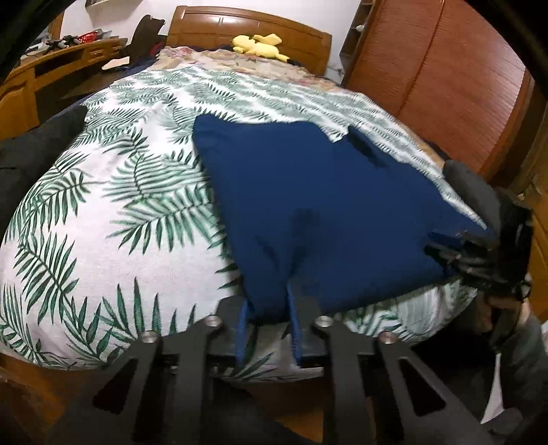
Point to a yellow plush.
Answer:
(259, 45)

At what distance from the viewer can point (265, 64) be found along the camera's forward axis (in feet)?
3.590

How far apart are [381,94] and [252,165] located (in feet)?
4.641

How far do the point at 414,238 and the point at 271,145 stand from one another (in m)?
0.207

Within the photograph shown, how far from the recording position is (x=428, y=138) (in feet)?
2.560

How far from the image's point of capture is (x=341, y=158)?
11.44 inches

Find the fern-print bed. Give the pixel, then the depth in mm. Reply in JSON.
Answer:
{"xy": [113, 212], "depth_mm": 132}

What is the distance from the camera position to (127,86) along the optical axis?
0.421 metres

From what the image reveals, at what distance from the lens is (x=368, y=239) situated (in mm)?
182

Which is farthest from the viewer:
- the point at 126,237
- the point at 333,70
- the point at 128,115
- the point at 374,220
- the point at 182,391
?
the point at 333,70

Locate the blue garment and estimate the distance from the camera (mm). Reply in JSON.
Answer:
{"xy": [319, 205], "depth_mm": 188}

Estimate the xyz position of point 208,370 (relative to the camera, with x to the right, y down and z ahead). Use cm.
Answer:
(-2.1, 4.9, 6.0)

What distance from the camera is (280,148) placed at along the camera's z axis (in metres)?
0.252

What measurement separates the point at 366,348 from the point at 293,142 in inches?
10.60

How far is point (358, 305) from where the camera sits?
14.4cm

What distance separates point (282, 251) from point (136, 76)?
89.3cm

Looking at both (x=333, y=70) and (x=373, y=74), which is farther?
(x=333, y=70)

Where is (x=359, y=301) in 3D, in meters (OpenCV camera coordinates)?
(0.068, 0.054, 0.145)

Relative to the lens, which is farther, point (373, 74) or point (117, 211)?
point (373, 74)

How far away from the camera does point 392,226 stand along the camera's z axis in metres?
0.206
